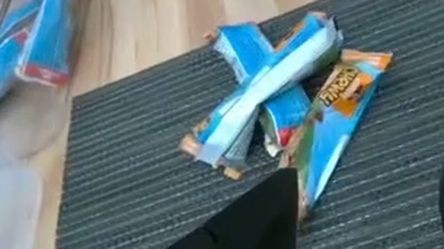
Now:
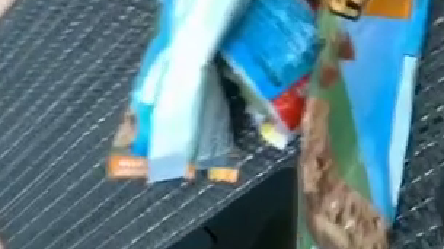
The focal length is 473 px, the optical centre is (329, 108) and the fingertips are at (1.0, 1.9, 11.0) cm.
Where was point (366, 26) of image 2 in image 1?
[330, 111]
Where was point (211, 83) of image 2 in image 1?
[253, 116]
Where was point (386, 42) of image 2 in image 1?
[337, 123]
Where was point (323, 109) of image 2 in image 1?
[301, 135]
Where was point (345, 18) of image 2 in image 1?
[324, 103]
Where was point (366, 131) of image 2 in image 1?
[315, 156]
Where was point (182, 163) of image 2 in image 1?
[217, 155]
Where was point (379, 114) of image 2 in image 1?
[322, 154]
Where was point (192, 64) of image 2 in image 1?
[251, 104]
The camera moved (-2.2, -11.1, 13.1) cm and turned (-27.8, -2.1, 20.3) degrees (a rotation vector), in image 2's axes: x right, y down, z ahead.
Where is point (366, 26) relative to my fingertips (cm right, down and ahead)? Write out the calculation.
Match in image 1: (330, 111)
Lens distortion: small
Without the rotation = (330, 111) rotated by (27.8, 2.1, -20.3) degrees = (305, -136)
Shift in y = -136 - 26 = -162 px
Pixels from centre = -136 - 108 = -244 px
Depth = (focal length × move down - pixels from centre × move ahead) / shift = (473 × (-11.1) - (-244) × 13.1) / (-162) = (-5250.3 - (-3196.4)) / (-162) = -2053.9 / (-162) = 12.7 cm
Right of the camera = (x - centre x) × depth / focal length = (366 - 329) × 12.7 / 473 = 1.0 cm
Down from the camera = (y - centre y) × depth / focal length = (26 - 108) × 12.7 / 473 = -2.2 cm
From the fingertips = (right, down, depth) - fingertips = (1.0, -2.2, 12.7) - (1.0, 1.9, 11.0) = (0.0, -4.1, 1.7) cm
Would closing now pinch that exact spot? no
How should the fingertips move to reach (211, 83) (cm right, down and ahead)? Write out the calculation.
Match in image 1: (253, 116)
Lens distortion: small
Without the rotation = (253, 116) rotated by (27.8, 2.1, -20.3) degrees = (228, -98)
Shift in y = -98 - 83 = -181 px
Pixels from centre = -98 - 108 = -206 px
Depth = (focal length × move down - pixels from centre × move ahead) / shift = (473 × (-11.1) - (-206) × 13.1) / (-181) = (-5250.3 - (-2698.6)) / (-181) = -2551.7 / (-181) = 14.1 cm
Right of the camera = (x - centre x) × depth / focal length = (211 - 329) × 14.1 / 473 = -3.5 cm
Down from the camera = (y - centre y) × depth / focal length = (83 - 108) × 14.1 / 473 = -0.7 cm
From the fingertips = (right, down, depth) - fingertips = (-3.5, -0.7, 14.1) - (1.0, 1.9, 11.0) = (-4.5, -2.6, 3.1) cm
Would closing now pinch that exact spot? no
